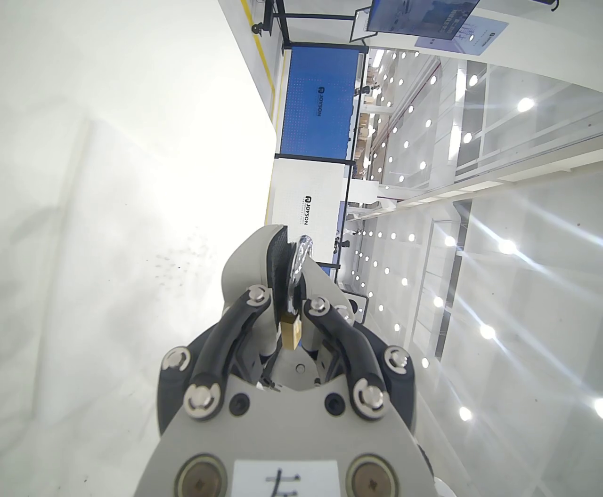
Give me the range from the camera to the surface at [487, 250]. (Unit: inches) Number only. 203.0
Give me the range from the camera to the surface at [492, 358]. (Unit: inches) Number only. 180.7
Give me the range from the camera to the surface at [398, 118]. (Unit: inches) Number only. 283.1
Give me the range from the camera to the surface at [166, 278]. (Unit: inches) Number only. 9.3
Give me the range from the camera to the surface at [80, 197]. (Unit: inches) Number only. 5.4
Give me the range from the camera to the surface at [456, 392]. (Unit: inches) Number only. 201.9
